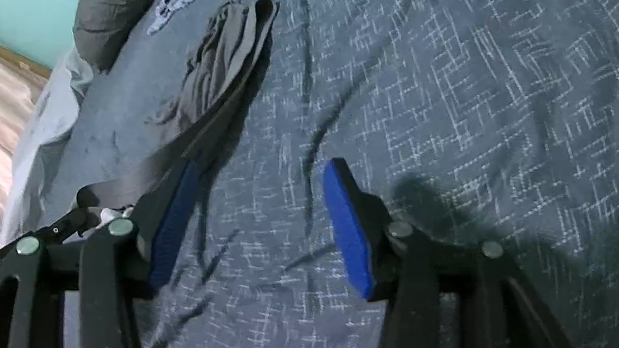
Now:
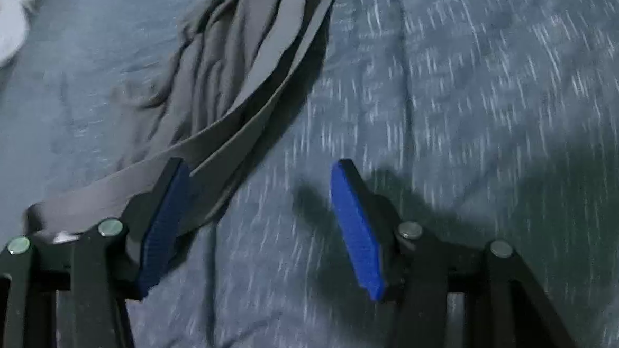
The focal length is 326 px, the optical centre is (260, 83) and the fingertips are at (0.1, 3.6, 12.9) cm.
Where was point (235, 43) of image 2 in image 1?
[218, 61]
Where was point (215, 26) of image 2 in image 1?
[206, 54]
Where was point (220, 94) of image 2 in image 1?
[209, 93]
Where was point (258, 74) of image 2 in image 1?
[231, 74]
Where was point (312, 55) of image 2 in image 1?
[261, 55]
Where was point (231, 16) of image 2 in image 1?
[216, 47]
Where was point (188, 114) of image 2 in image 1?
[189, 112]
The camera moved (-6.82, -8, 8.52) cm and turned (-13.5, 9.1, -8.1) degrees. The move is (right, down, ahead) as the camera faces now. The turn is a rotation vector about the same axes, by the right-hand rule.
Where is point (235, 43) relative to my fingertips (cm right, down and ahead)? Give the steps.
Match in image 1: (218, 61)
Lens distortion: small
Corrected for the turn = (218, 61) rotated by (13.5, -9.1, 8.1) degrees = (170, -31)
Shift in y = -31 - 43 = -74 px
Pixels from centre = -31 - 83 = -114 px
Depth = (focal length × move down - pixels from centre × move ahead) / shift = (326 × (-8) - (-114) × 8.52) / (-74) = (-2608 - (-971.28)) / (-74) = -1636.72 / (-74) = 22.1 cm
Right of the camera = (x - centre x) × depth / focal length = (235 - 260) × 22.1 / 326 = -1.7 cm
Down from the camera = (y - centre y) × depth / focal length = (43 - 83) × 22.1 / 326 = -2.7 cm
From the fingertips = (right, down, depth) - fingertips = (-1.7, -2.7, 22.1) - (0.1, 3.6, 12.9) = (-1.8, -6.3, 9.2) cm
Between the fingers? no
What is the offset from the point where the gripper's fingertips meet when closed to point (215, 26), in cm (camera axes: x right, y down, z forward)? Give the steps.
Match in image 1: (206, 54)
Lens distortion: small
Corrected for the turn = (206, 54) rotated by (13.5, -9.1, 8.1) degrees = (157, -42)
Shift in y = -42 - 26 = -68 px
Pixels from centre = -42 - 83 = -125 px
Depth = (focal length × move down - pixels from centre × move ahead) / shift = (326 × (-8) - (-125) × 8.52) / (-68) = (-2608 - (-1065)) / (-68) = -1543 / (-68) = 22.7 cm
Right of the camera = (x - centre x) × depth / focal length = (215 - 260) × 22.7 / 326 = -3.1 cm
Down from the camera = (y - centre y) × depth / focal length = (26 - 83) × 22.7 / 326 = -4.0 cm
From the fingertips = (right, down, depth) - fingertips = (-3.1, -4.0, 22.7) - (0.1, 3.6, 12.9) = (-3.2, -7.6, 9.8) cm
Between the fingers? no
